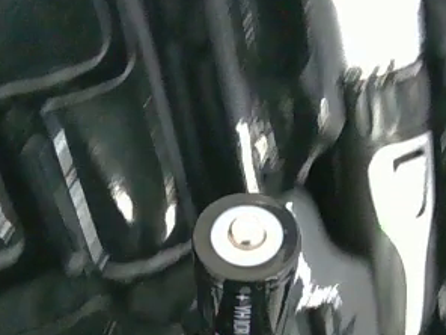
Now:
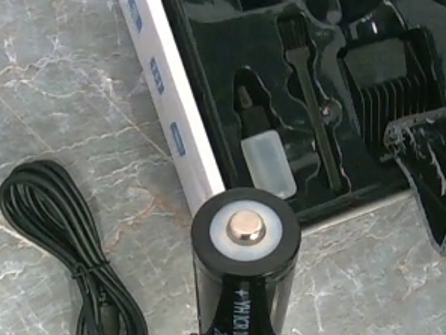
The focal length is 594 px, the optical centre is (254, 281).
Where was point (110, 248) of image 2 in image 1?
out of view
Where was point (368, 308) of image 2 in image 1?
out of view
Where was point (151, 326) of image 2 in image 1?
out of view
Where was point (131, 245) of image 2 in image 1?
out of view
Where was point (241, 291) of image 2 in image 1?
moved
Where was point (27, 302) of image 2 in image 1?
out of view
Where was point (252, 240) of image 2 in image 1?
moved
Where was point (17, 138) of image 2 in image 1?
out of view
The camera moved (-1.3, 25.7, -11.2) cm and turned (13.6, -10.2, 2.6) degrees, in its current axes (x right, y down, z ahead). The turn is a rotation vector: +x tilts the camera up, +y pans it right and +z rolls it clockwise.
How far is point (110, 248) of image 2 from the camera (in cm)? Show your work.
In image 1: out of view, so can't triangulate
Depth by eye ≈ 30.0 cm
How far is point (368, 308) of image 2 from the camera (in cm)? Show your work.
In image 1: out of view, so can't triangulate
Depth by eye ≈ 35.1 cm
